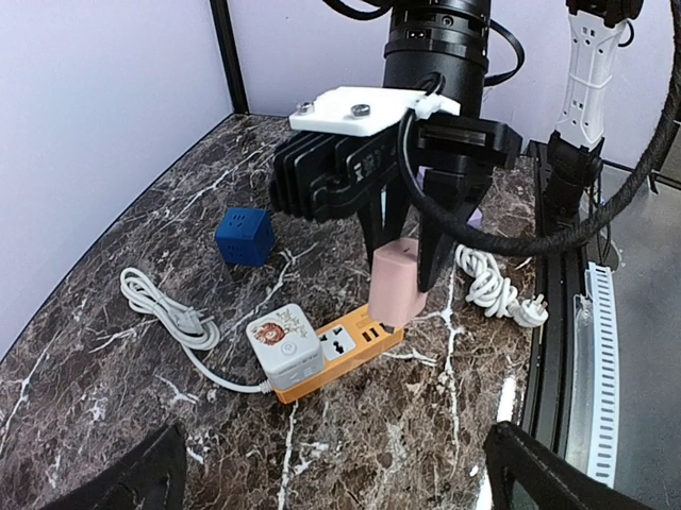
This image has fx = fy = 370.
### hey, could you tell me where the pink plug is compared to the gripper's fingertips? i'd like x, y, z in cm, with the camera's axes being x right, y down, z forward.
(3.3, -3.8, 11.1)

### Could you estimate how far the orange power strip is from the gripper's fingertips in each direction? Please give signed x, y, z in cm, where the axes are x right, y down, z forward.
(1.9, 3.7, 28.5)

